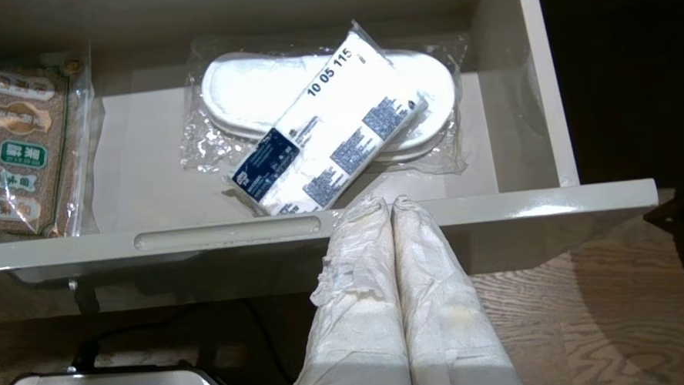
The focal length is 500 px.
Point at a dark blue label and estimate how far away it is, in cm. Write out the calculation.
Position in the image: (273, 155)
Endpoints: (244, 190), (286, 138)
Size in the image = √((286 − 244)² + (190 − 138)²) = 67 px
Actual size ≈ 6.5 cm
Distance = focal length × actual size ÷ size in the image = 500 × 6.5 ÷ 67 = 48.5 cm
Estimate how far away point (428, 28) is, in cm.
53.9
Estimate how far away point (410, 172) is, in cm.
51.2
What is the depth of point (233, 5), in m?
0.49
